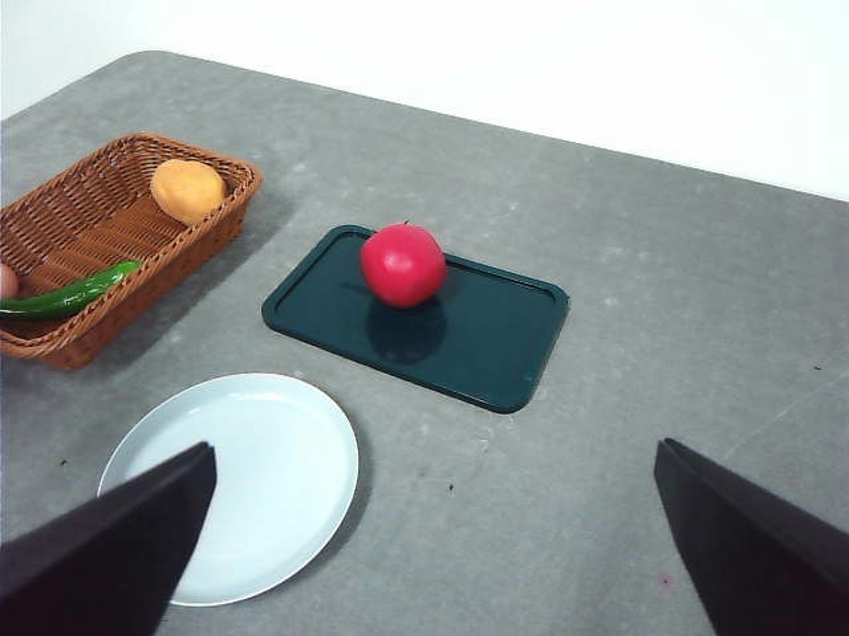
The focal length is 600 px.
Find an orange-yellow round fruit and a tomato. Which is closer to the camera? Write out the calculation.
Orange-yellow round fruit: pixel (187, 190), depth ≈ 59.9 cm
Tomato: pixel (405, 263), depth ≈ 52.8 cm
Comparison: 52.8 < 59.9
Closer to the camera: tomato
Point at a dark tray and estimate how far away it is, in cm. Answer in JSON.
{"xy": [494, 335], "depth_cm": 55.2}
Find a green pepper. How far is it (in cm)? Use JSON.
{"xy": [66, 293], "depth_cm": 53.1}
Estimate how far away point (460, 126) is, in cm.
81.5
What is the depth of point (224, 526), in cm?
42.5
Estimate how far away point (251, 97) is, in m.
0.86
